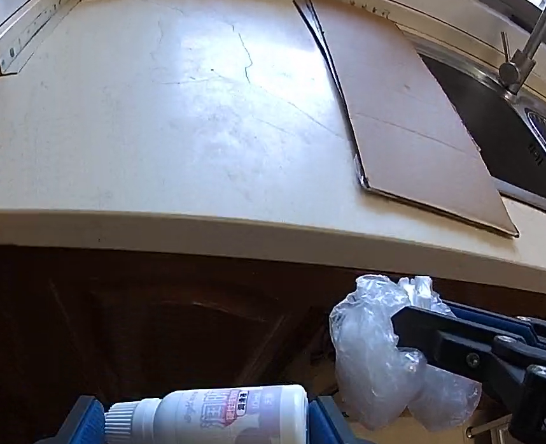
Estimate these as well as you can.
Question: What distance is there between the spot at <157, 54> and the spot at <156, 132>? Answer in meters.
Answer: 0.135

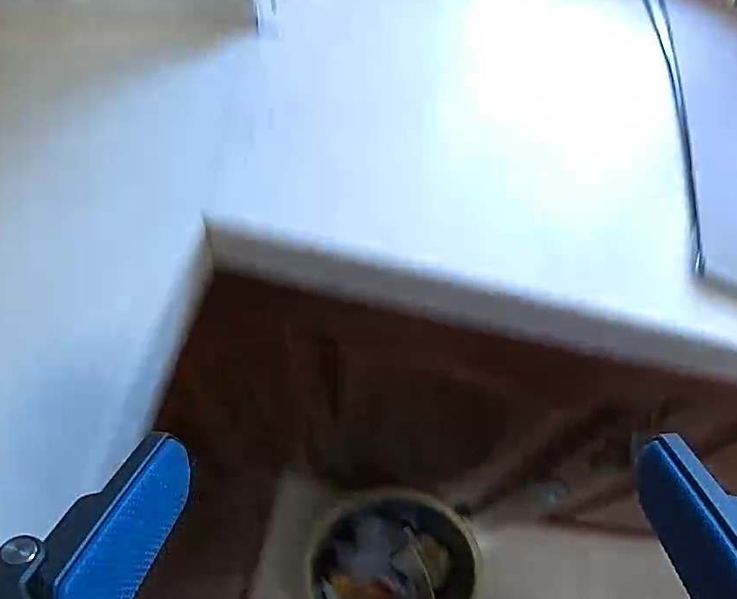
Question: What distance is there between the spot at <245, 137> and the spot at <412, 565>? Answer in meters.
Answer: 0.692

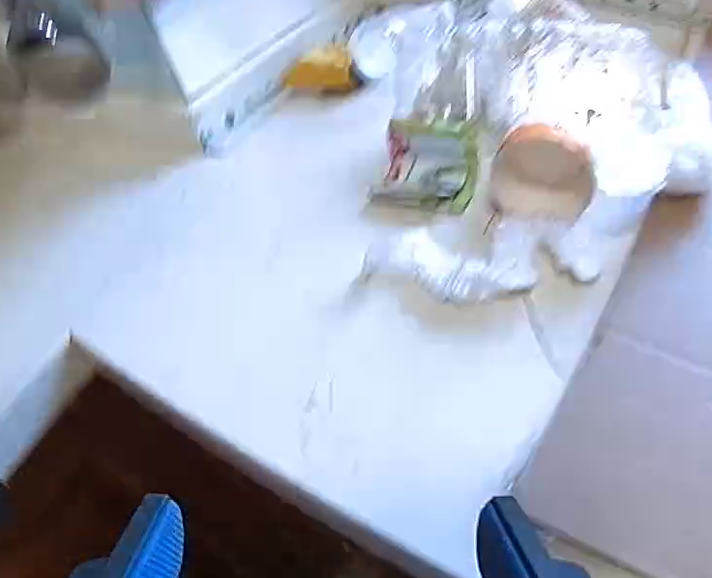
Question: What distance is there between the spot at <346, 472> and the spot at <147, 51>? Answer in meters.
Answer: 0.356

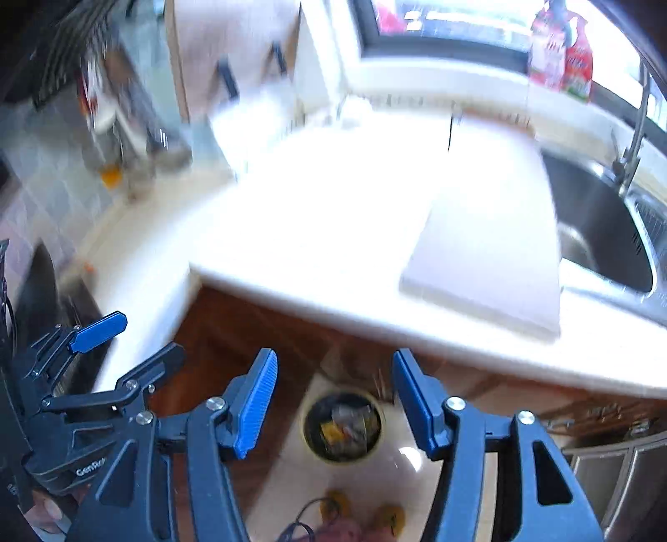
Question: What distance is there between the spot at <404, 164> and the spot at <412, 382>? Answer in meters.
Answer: 0.319

